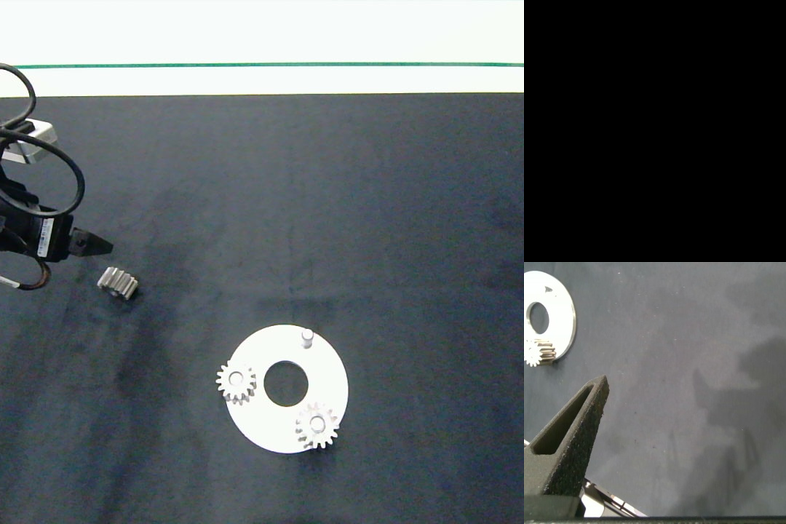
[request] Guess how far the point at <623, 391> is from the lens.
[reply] Somewhere near 14.3in.
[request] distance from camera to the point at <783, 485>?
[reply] Close to 11.4in.
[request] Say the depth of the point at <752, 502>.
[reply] Approximately 12.3in.
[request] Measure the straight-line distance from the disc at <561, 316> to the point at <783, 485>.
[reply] I'd say 15.6in.
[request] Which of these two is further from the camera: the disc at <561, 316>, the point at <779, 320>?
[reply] My answer is the disc at <561, 316>.
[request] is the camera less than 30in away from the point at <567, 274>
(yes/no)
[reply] yes
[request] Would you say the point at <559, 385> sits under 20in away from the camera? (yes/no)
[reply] yes
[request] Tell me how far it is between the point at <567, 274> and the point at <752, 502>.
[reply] roughly 16.7in
